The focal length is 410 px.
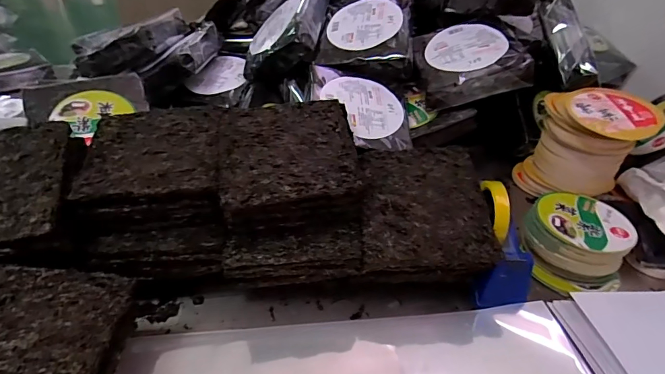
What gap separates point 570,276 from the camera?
639mm

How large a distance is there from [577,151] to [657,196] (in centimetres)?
16.3

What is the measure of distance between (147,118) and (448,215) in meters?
0.477

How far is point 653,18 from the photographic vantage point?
98.4 centimetres

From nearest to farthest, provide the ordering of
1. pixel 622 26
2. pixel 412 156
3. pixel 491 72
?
pixel 412 156, pixel 491 72, pixel 622 26

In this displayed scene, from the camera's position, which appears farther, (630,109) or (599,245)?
(630,109)

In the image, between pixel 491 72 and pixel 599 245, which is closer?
pixel 599 245

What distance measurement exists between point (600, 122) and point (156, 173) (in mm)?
683

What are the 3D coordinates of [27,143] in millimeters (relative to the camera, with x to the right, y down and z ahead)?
(-411, -59, 548)

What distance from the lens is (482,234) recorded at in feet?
1.781

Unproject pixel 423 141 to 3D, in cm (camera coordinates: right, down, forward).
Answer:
(18.0, -8.9, 80.3)

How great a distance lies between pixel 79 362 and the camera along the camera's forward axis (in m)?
0.377

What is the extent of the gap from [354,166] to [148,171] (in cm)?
27.0

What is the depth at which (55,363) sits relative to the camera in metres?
0.372

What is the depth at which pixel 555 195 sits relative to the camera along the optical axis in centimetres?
68.1

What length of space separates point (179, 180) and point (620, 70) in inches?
42.03

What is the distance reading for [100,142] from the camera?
584mm

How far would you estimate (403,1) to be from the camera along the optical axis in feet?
2.781

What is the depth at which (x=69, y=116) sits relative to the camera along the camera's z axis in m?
0.720

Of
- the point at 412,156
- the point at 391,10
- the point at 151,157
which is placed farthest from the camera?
the point at 391,10

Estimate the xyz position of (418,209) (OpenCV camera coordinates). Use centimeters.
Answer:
(12.2, 3.2, 57.2)

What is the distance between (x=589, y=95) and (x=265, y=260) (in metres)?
0.639
